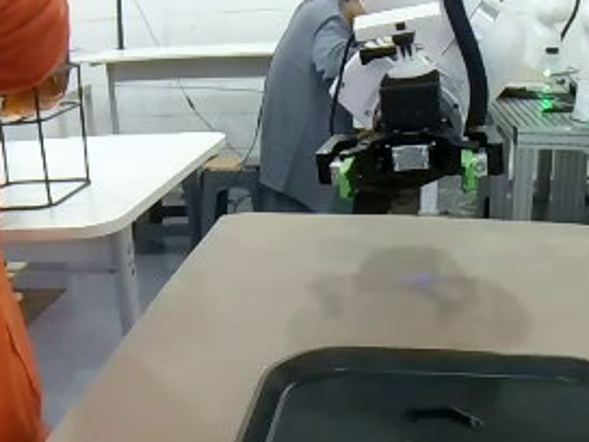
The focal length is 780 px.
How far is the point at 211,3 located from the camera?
400.4 cm

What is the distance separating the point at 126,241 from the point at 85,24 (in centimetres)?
332.4

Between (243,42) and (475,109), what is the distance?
11.306 feet

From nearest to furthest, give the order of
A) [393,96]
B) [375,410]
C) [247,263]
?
[375,410] → [393,96] → [247,263]

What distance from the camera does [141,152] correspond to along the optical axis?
49.54 inches

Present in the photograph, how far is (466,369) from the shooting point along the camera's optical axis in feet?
1.77

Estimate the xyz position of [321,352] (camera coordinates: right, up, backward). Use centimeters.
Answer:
(1.9, -9.2, -54.2)

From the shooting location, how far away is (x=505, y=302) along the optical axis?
2.160ft

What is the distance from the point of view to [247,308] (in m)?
0.66

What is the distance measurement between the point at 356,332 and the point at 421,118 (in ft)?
0.63

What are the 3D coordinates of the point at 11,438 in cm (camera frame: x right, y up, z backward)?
(-19.6, -14.2, -49.5)

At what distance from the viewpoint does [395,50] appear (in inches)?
26.61

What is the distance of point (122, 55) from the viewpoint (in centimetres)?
351.8

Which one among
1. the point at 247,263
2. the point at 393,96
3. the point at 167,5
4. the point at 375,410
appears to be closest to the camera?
the point at 375,410

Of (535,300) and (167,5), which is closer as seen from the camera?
(535,300)

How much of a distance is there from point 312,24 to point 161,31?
1954 millimetres

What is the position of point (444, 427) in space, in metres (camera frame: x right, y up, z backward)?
(0.095, -0.130, -0.472)

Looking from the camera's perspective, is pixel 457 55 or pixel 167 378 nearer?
pixel 167 378

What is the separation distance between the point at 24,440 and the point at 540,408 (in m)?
0.36

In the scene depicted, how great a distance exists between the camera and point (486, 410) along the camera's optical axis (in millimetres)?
489

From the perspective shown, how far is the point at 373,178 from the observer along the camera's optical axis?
636 mm

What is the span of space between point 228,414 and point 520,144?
210.3 centimetres

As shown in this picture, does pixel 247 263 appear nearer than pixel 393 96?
No
